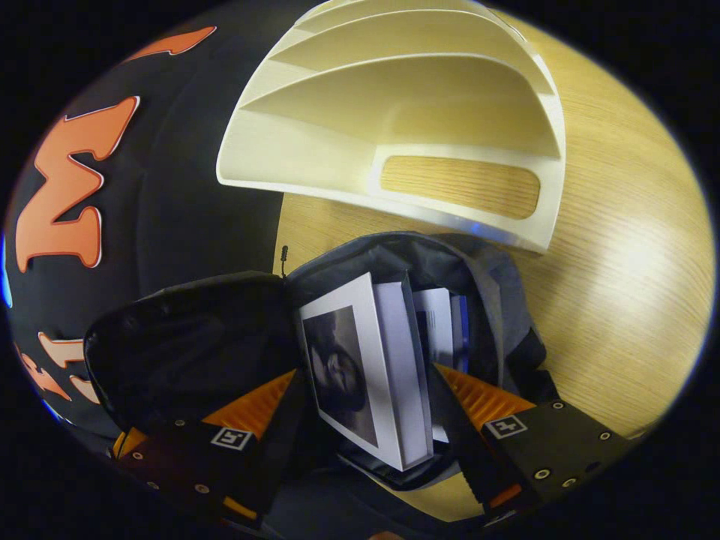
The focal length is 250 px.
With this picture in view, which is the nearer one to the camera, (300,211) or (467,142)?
(467,142)

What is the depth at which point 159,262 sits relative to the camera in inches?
13.09

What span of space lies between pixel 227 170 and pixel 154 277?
13.20 inches

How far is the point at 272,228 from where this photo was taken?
0.50m

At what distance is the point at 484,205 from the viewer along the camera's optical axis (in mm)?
180

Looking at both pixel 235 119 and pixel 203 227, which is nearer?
pixel 235 119

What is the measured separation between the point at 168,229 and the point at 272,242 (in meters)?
0.24

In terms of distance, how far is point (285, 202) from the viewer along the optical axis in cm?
47.9

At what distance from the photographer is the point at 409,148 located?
22.9 cm

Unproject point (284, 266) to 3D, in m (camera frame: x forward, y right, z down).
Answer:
(0.489, -0.159, -0.009)

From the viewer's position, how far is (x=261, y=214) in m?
0.47

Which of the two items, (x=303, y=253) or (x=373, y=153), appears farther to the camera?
(x=303, y=253)

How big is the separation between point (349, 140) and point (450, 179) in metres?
0.12

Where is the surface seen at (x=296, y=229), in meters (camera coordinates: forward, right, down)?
(0.444, -0.121, -0.090)

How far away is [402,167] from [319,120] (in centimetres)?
10.5

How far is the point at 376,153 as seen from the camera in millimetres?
259

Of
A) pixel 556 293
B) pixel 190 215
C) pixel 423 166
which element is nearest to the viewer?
pixel 556 293

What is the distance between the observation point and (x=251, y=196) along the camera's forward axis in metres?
0.44

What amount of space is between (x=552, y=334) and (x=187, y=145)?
2.000ft

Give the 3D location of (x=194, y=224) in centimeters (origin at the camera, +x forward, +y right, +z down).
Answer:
(36.9, -31.2, -10.0)

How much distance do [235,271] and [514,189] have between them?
504mm

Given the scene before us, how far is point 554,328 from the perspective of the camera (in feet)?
0.51

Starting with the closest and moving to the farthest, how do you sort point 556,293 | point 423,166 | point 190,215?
point 556,293, point 423,166, point 190,215
